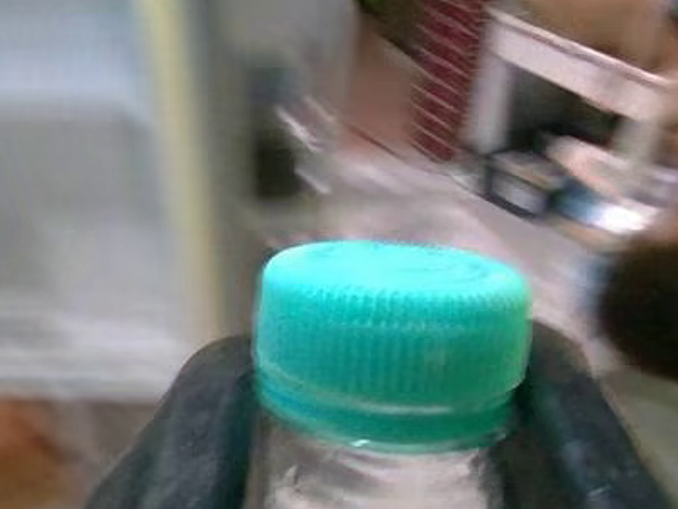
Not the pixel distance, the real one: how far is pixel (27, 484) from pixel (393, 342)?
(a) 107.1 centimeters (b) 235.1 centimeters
a
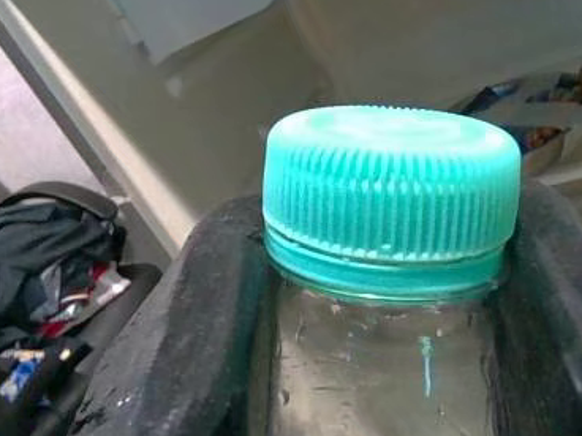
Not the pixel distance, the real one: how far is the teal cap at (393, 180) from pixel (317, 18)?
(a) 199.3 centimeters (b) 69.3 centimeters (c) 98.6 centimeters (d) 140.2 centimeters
b
